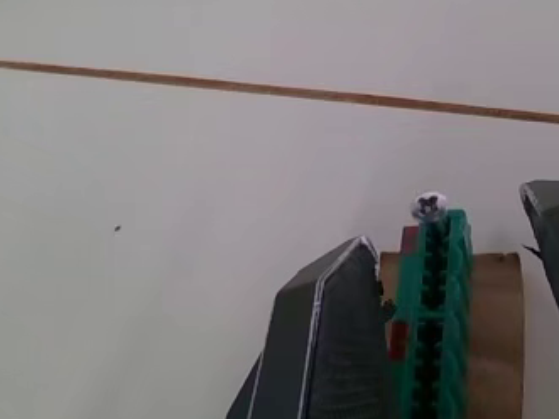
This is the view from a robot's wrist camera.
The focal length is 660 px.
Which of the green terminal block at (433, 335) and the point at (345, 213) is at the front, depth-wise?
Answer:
When the green terminal block at (433, 335) and the point at (345, 213) are compared by distance to the camera, the closer is the green terminal block at (433, 335).
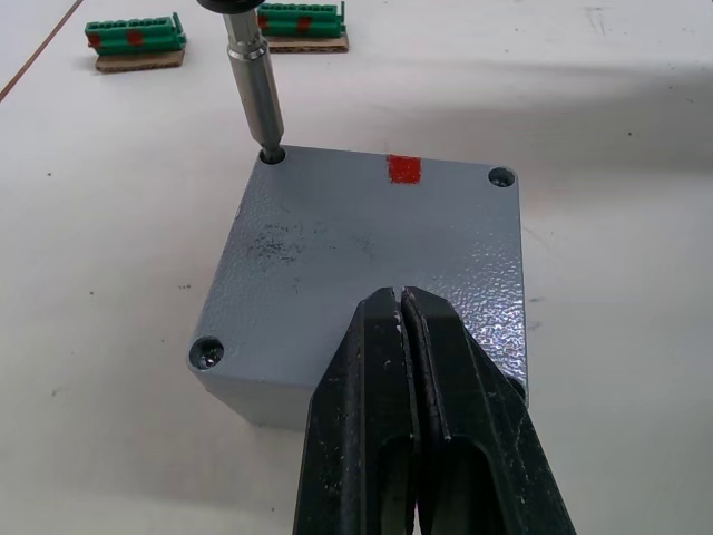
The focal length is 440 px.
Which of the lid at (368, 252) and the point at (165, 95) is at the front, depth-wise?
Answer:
When the lid at (368, 252) and the point at (165, 95) are compared by distance to the camera, the closer is the lid at (368, 252).
